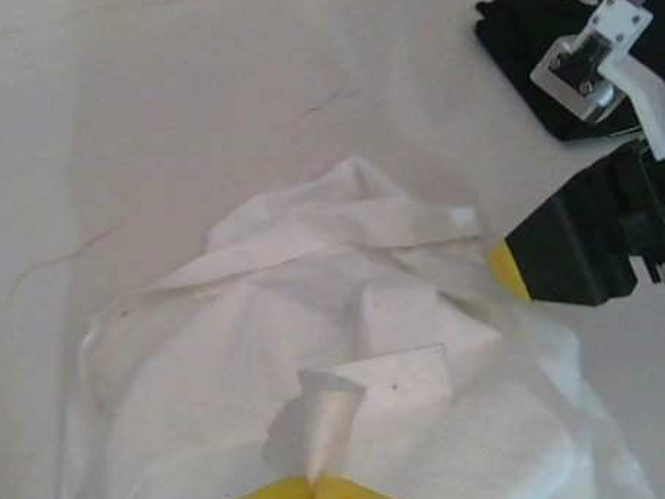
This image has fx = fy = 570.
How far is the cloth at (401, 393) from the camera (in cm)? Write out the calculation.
True span ≈ 33.3 cm
Endpoints: (80, 362), (607, 414)
Span in pixels = √((607 - 80)² + (414 - 362)²) = 530 px
Distance = focal length × true span / span in pixels = 570 × 33.3 / 530 = 35.8 cm
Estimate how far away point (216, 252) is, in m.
0.380
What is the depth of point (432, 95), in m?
0.502
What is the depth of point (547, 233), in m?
0.279
